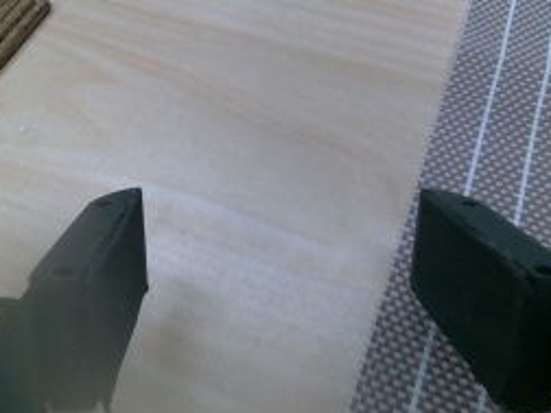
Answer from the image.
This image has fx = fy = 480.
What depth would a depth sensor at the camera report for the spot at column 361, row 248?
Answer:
4.8 inches
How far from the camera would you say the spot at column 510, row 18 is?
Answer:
6.0 inches
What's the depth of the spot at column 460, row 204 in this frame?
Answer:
3.4 inches
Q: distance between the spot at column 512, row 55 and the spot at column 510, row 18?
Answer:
0.6 inches
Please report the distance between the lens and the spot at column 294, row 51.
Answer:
5.9 inches
